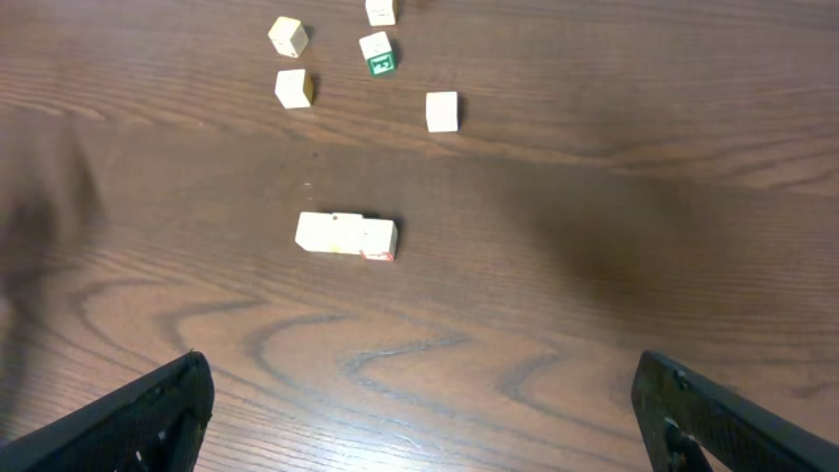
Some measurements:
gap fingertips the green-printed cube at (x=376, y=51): 17 in
